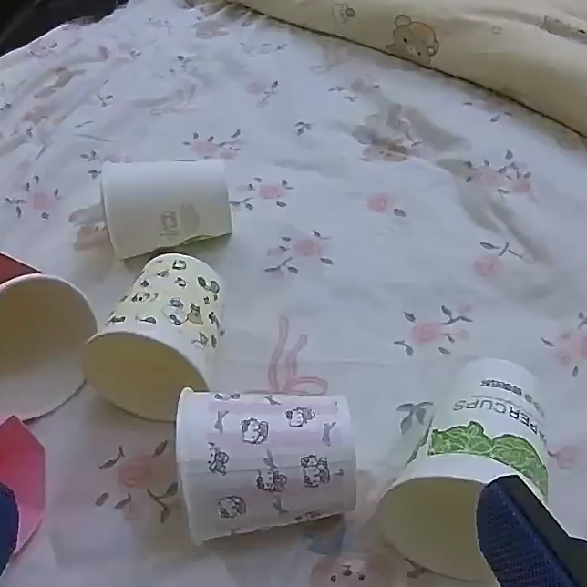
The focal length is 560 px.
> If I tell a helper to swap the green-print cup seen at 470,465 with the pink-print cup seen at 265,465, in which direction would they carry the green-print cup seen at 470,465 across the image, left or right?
Left.
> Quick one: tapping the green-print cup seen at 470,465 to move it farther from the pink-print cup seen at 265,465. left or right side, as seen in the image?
Left.
